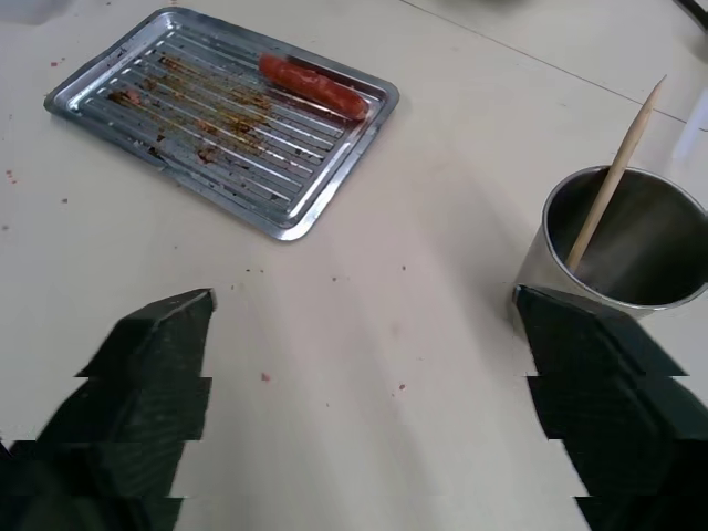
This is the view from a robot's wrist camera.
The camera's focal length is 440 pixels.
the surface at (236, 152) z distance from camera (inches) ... 12.7
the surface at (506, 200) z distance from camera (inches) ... 11.7
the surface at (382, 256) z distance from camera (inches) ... 11.3
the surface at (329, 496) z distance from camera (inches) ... 8.7
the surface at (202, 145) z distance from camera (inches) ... 12.9
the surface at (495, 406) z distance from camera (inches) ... 9.1
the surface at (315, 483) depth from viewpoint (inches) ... 8.8
